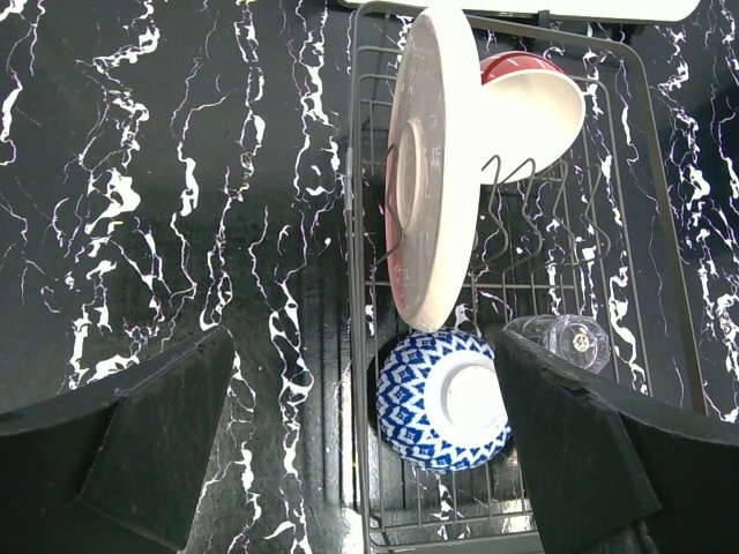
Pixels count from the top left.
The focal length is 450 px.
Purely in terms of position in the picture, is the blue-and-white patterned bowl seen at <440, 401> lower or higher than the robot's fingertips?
Lower
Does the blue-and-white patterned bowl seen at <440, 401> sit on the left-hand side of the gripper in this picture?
No
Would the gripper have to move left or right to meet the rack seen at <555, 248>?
Right
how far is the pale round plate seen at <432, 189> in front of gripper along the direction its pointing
107 millimetres
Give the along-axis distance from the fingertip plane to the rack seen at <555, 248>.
238 millimetres
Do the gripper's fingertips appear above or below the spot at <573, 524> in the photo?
Above
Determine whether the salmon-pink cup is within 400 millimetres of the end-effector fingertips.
Yes
